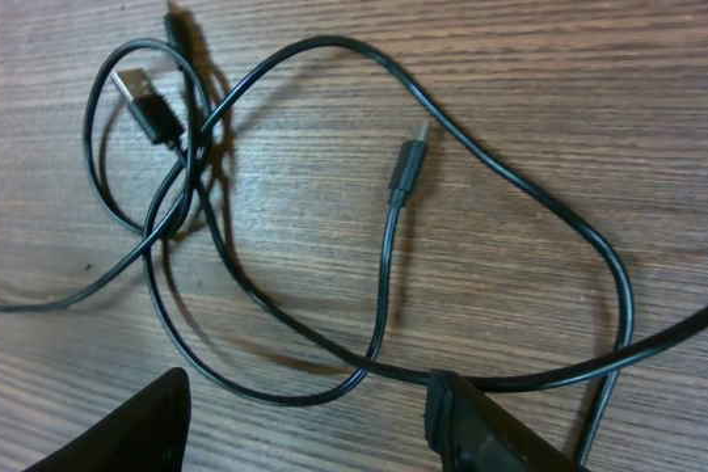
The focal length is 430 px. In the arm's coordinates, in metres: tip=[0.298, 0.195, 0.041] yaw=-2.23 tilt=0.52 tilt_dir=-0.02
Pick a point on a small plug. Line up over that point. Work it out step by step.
Small plug: at (151, 110)
Where the gripper would land: (366, 335)
Error right in the image ≈ -0.080 m
Error up in the image ≈ 0.081 m
Image right, in the arm's axes = (cos(yaw), sin(yaw)) = (cos(-2.23), sin(-2.23)) = (-0.612, -0.790)
Image up, in the arm's axes = (-sin(yaw), cos(yaw)) = (0.790, -0.612)
Move = error right × image right + error up × image up = -0.080 × (-0.612, -0.790) + 0.081 × (0.790, -0.612) = (0.113, 0.014) m
Goal = tip + move = (0.298, 0.195) + (0.113, 0.014) = (0.411, 0.209) m
Distance to move = √(0.113² + 0.014²) = 0.114 m
Lined up already (within 0.02 m)? 0.114 ≥ 0.02, so no
